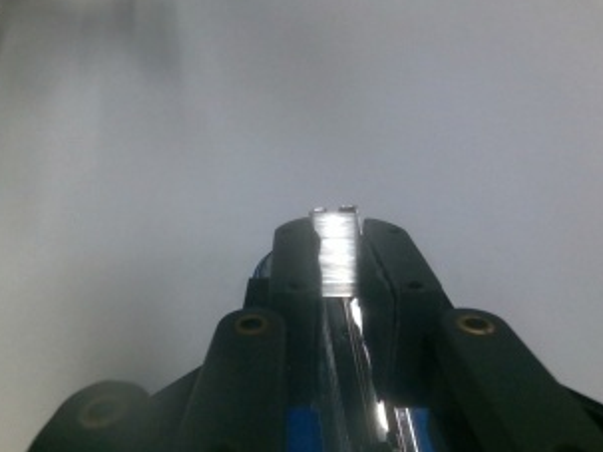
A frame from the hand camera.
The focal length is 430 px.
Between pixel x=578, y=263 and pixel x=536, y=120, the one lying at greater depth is pixel x=536, y=120.
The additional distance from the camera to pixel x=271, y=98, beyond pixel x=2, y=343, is 2.5 in.
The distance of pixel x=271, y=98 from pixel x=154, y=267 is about 4.1 in.
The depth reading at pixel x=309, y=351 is 3.1 in.
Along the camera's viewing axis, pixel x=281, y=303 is 3.0 in out.
